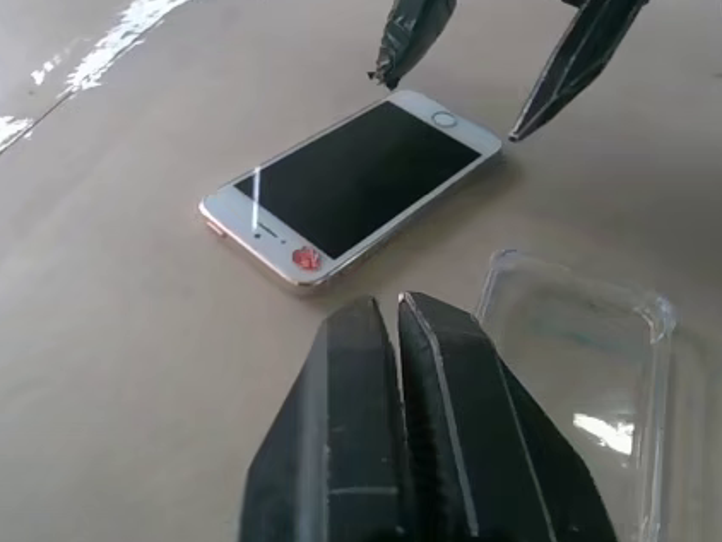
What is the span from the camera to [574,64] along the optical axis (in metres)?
0.23

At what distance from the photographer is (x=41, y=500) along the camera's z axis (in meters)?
0.16

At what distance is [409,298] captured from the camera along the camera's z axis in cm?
9.0

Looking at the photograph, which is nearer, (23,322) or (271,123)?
(23,322)

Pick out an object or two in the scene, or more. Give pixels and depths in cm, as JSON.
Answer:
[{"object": "case", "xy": [601, 363], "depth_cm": 20.9}]

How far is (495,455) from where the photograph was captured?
0.208 ft

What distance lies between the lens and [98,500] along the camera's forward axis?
0.16m

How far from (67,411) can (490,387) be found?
142 millimetres

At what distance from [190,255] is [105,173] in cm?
5.2

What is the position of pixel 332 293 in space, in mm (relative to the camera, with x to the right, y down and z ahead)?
(-9, 7, 220)

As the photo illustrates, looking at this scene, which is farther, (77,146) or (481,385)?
(77,146)

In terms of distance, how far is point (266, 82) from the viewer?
0.952ft

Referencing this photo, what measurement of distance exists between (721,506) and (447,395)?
0.473ft

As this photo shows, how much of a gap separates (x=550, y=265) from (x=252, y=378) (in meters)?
0.11

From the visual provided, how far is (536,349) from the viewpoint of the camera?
0.21 metres

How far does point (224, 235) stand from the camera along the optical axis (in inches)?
9.00

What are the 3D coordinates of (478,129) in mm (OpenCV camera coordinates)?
(48, -59, 283)

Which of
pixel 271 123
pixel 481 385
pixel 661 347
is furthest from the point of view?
pixel 271 123
